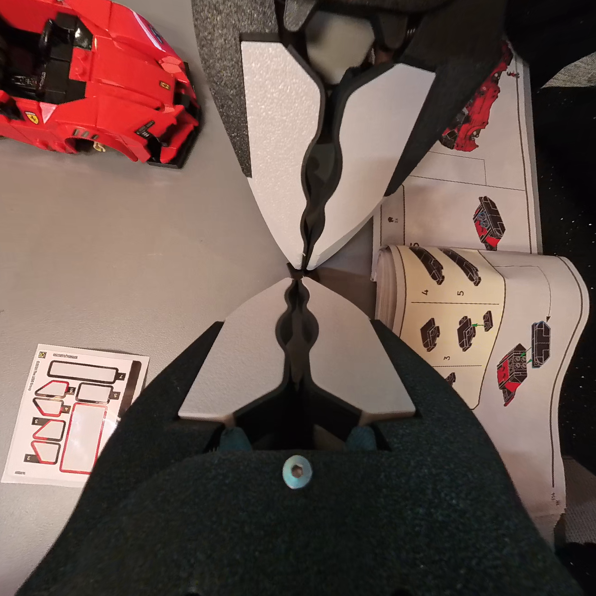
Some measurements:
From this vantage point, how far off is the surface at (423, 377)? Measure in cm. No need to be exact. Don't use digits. seven centimetres
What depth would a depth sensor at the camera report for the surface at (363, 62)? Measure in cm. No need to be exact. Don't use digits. ten centimetres
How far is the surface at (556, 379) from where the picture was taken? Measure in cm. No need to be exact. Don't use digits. sixteen centimetres
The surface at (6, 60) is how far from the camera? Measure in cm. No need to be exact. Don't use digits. thirteen centimetres
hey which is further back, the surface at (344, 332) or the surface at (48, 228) the surface at (48, 228)
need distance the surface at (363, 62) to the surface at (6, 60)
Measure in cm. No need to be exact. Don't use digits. eighteen centimetres
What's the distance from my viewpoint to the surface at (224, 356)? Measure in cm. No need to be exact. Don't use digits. eight centimetres
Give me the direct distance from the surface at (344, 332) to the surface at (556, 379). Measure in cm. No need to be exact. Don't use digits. seventeen centimetres
